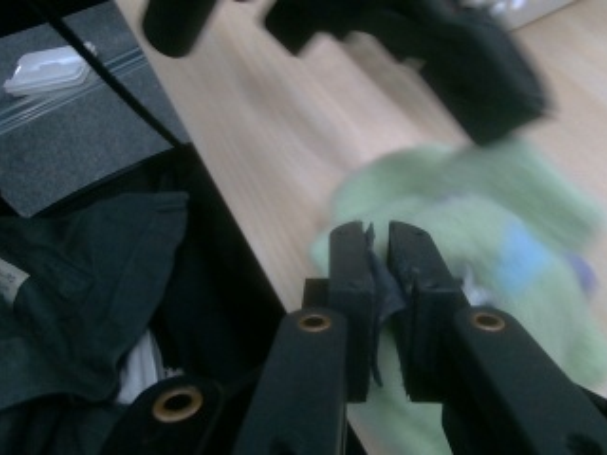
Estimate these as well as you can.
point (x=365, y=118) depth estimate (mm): 219
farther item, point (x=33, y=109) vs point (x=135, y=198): point (x=33, y=109)
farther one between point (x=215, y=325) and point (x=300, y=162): point (x=215, y=325)
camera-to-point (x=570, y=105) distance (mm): 202
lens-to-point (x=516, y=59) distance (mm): 119
